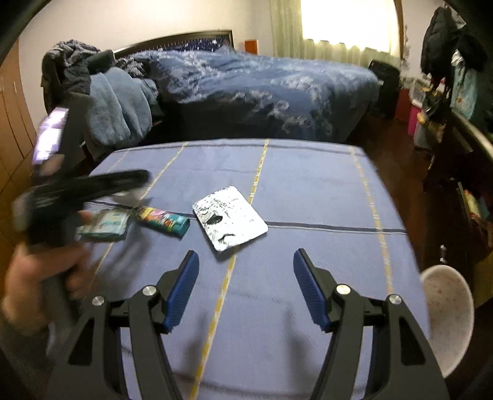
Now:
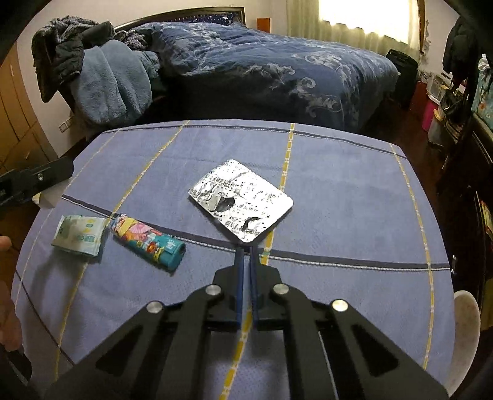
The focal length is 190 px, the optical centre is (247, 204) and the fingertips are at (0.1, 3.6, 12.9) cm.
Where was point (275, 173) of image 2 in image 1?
[251, 175]
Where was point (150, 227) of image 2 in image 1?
[165, 211]
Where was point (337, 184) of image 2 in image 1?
[298, 177]
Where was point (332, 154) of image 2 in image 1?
[296, 158]
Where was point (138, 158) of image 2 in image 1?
[151, 170]
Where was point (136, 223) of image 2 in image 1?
[155, 209]
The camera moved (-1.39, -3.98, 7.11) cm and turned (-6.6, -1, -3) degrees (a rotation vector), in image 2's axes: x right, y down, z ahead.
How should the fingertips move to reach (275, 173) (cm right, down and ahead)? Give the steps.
Match in image 1: (251, 175)
Lens distortion: small
With the camera's turn undone = (251, 175) rotated by (6.6, 1, 3) degrees = (257, 152)
Parallax in y = 152 − 173 = -21 px
Pixels from centre = 152 − 204 = -52 px
Depth = (focal length × move down − pixels from centre × move ahead) ÷ parallax = (190 × (-3.98) − (-52) × 7.11) ÷ (-21) = (-756.2 − (-369.72)) ÷ (-21) = -386.48 ÷ (-21) = 18.4 cm
Right of the camera = (x − centre x) × depth ÷ focal length = (275 − 247) × 18.4 ÷ 190 = 2.7 cm
Down from the camera = (y − centre y) × depth ÷ focal length = (173 − 204) × 18.4 ÷ 190 = -3.0 cm
From the fingertips = (right, down, depth) − fingertips = (2.7, -3.0, 18.4) − (0.1, 3.6, 12.9) = (2.6, -6.6, 5.5) cm
Between the fingers? no
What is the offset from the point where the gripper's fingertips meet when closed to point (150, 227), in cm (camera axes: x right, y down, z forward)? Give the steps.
Match in image 1: (165, 211)
Lens distortion: large, but it has little effect on this depth
With the camera's turn undone = (165, 211) rotated by (6.6, 1, 3) degrees = (169, 185)
Parallax in y = 185 − 227 = -42 px
Pixels from centre = 185 − 204 = -19 px
Depth = (focal length × move down − pixels from centre × move ahead) ÷ parallax = (190 × (-3.98) − (-19) × 7.11) ÷ (-42) = (-756.2 − (-135.09)) ÷ (-42) = -621.11 ÷ (-42) = 14.8 cm
Right of the camera ≈ -8.4 cm
Down from the camera ≈ 2.0 cm
From the fingertips = (right, down, depth) − fingertips = (-8.4, 2.0, 14.8) − (0.1, 3.6, 12.9) = (-8.5, -1.6, 1.9) cm
Between the fingers? no
